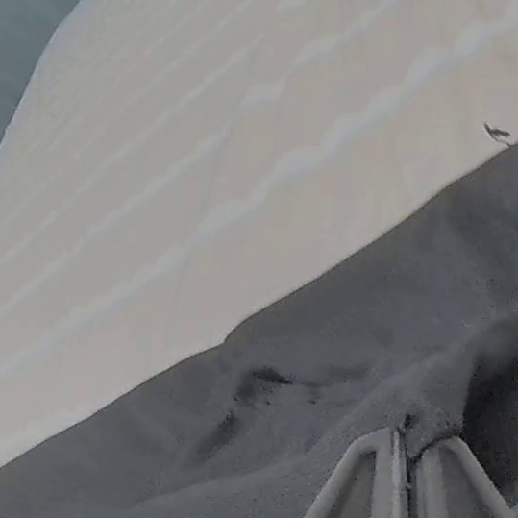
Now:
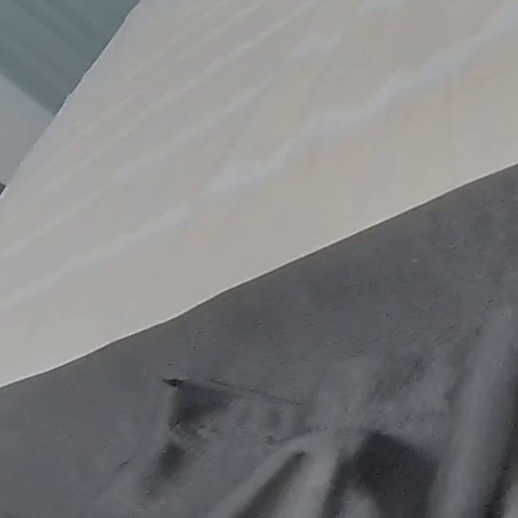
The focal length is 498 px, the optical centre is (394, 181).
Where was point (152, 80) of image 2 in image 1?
[96, 134]
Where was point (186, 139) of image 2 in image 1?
[159, 191]
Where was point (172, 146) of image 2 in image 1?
[145, 198]
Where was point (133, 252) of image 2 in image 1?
[138, 298]
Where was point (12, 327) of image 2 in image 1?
[22, 390]
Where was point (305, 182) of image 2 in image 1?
[288, 215]
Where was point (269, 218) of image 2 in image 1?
[265, 249]
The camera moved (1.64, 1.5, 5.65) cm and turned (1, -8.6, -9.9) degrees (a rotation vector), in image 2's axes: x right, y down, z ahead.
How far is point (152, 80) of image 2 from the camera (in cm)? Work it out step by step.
Same point in image 1: (96, 134)
Lens distortion: too large to triangulate
Depth by eye ≈ 48.6 cm
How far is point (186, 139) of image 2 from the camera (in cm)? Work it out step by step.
Same point in image 1: (159, 191)
Lens distortion: too large to triangulate
Depth by eye ≈ 30.5 cm
